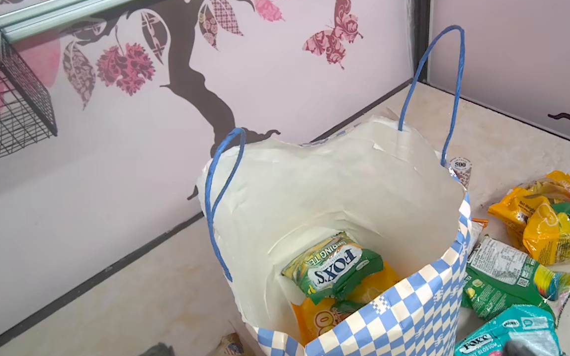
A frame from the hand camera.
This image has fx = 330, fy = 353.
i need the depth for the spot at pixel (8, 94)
21 in
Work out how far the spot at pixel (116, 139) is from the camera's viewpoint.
26 in
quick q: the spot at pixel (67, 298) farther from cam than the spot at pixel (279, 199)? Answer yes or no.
yes
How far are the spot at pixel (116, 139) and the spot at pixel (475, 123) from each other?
30 in
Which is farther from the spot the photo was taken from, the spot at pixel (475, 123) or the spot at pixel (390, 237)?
the spot at pixel (475, 123)
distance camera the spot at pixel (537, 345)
15 in
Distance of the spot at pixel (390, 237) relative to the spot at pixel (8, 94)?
23 in
